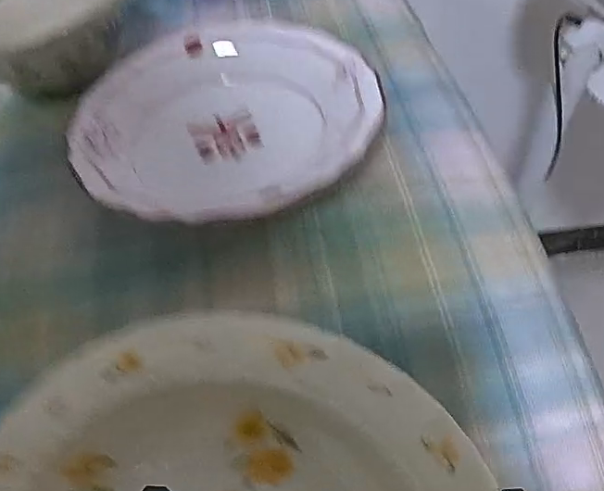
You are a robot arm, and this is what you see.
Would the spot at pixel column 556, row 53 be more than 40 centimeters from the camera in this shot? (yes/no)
yes
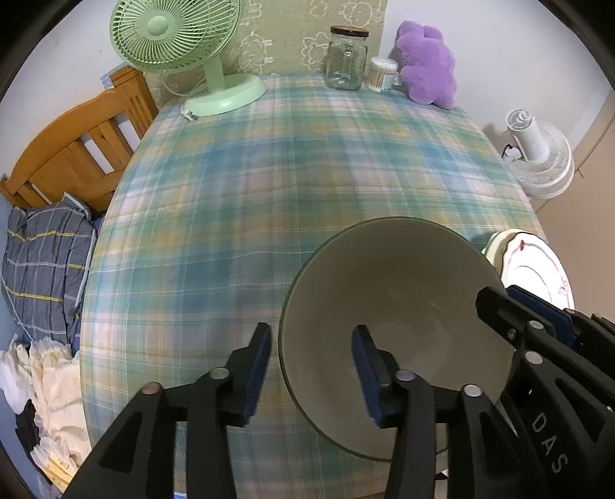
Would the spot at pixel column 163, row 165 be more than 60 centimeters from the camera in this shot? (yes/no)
no
